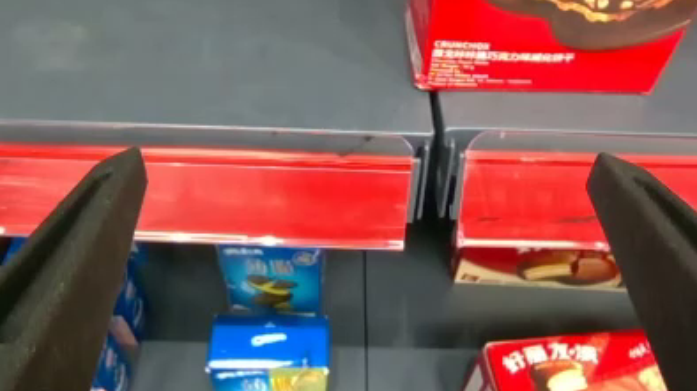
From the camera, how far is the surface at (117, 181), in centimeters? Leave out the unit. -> 10.1
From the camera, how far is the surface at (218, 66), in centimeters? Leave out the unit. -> 25.0
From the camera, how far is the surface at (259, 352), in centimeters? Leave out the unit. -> 46.6
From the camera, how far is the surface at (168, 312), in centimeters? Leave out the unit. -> 60.4
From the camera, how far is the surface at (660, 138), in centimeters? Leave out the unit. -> 23.0
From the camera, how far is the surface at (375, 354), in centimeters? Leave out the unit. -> 59.4
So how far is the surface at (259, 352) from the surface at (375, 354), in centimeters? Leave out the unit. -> 16.6
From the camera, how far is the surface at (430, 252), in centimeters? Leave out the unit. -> 66.2
